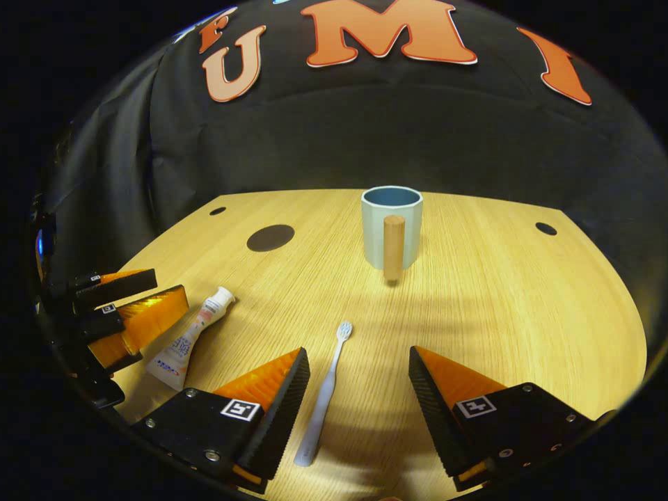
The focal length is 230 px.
Report the point-to-point distance between pixel column 328, row 174 and pixel column 481, row 391. (in millimeters) Tell me briefly.

Estimated: 599 millimeters.

In this picture, how far from the camera is the toothbrush at pixel column 325, row 396 in millimeters? Tell me briefly.

163 millimeters.

Let me know the depth of pixel column 481, row 391. (in millimeters) Answer in a sentence.

I'd say 66 millimeters.

Depth of pixel column 490, row 391 from the viewer in millimeters? Answer in a sentence.

Pixel column 490, row 391 sits about 64 millimeters away.

What is the depth value of pixel column 487, row 282 in millimeters? Tell me briefly.

Somewhere near 251 millimeters.

